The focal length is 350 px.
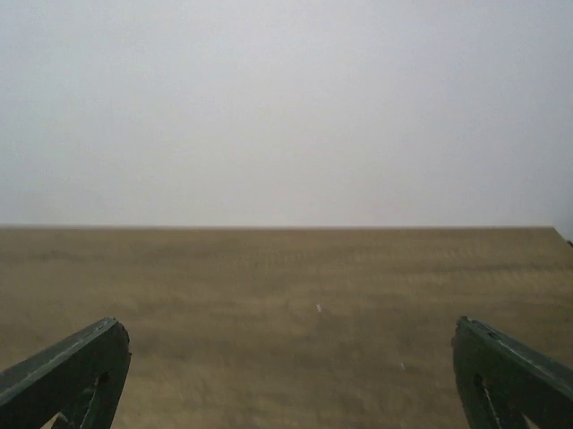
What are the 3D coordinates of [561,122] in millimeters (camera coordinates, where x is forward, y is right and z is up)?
(406, 326, 108)

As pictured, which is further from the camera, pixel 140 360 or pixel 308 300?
pixel 308 300

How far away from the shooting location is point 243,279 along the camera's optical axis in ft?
1.437

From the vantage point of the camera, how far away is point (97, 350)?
8.1cm

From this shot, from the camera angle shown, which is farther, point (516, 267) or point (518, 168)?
point (518, 168)

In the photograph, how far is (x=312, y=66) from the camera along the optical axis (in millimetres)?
421

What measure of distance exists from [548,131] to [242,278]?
0.411m

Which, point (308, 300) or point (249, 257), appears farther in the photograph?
point (249, 257)

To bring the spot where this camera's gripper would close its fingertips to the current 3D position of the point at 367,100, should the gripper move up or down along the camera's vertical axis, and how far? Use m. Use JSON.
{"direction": "up", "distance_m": 0.175}

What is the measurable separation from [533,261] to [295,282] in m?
0.283

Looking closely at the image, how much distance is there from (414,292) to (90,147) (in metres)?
0.498

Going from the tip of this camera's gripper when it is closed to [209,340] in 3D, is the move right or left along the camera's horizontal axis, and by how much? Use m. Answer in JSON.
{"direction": "left", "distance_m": 0.078}

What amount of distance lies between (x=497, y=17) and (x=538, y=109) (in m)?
0.118

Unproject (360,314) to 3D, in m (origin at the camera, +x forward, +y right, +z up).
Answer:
(0.367, 0.080, -0.105)

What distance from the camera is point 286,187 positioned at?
507mm

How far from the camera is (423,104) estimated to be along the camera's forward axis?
42.2 centimetres

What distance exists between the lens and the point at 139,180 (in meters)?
0.542

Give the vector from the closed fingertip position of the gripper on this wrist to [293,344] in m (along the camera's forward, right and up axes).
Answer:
(0.247, 0.007, -0.093)

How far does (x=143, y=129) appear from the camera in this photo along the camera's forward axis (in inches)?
19.61

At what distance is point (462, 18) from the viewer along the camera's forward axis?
14.65 inches

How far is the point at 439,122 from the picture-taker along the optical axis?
42.9 centimetres

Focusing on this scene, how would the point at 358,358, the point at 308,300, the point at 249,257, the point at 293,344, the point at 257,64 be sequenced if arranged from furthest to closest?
1. the point at 249,257
2. the point at 257,64
3. the point at 308,300
4. the point at 293,344
5. the point at 358,358

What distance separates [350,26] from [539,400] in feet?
1.356

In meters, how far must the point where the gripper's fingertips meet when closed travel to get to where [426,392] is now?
0.249

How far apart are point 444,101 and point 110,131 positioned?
45.7 centimetres

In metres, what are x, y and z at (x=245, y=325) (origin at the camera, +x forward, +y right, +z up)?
(0.370, -0.041, -0.118)

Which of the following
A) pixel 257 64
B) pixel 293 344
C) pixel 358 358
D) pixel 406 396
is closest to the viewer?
pixel 406 396
